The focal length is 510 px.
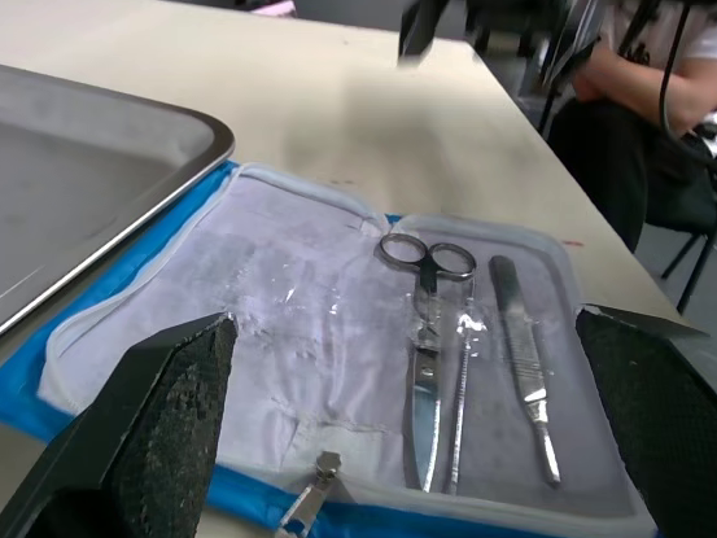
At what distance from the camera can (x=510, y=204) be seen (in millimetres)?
273

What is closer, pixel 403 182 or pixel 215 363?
pixel 215 363

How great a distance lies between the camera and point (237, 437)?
0.422 feet

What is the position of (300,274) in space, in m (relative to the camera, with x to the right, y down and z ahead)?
(-0.021, 0.002, 0.190)

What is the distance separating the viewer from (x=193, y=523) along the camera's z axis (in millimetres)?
74

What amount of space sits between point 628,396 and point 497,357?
7.9cm

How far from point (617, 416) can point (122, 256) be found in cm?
16.8

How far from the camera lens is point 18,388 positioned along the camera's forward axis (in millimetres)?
130

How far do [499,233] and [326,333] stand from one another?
0.332 ft

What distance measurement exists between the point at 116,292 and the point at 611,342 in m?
0.150

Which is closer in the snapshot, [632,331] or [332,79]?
[632,331]

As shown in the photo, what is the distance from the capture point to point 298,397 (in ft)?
0.463

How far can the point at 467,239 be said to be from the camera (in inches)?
8.65

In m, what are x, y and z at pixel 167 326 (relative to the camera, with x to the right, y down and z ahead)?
(-0.059, 0.018, 0.160)

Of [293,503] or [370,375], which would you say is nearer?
[293,503]

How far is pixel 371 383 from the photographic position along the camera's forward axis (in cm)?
14.8

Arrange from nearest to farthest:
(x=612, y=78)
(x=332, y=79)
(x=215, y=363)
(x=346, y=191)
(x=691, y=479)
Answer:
(x=691, y=479) → (x=215, y=363) → (x=346, y=191) → (x=332, y=79) → (x=612, y=78)

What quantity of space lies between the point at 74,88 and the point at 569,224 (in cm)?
27.1

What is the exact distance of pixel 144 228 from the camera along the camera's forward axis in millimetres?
205

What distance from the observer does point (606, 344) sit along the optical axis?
0.090m

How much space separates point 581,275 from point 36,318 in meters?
0.205

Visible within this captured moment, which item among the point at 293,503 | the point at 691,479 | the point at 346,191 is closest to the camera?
the point at 691,479

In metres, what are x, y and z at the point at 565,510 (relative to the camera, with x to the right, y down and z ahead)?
(0.048, 0.056, 0.119)
